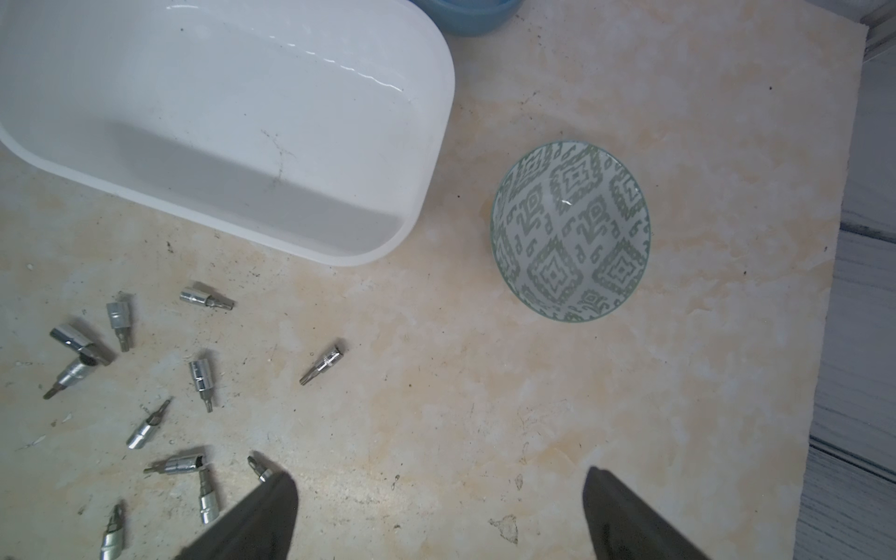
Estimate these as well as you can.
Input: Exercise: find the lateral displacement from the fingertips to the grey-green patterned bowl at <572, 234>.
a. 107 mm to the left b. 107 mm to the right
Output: b.
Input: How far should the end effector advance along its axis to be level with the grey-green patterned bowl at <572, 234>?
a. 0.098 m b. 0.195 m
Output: b.
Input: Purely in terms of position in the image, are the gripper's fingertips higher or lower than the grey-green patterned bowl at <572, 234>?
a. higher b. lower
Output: b.
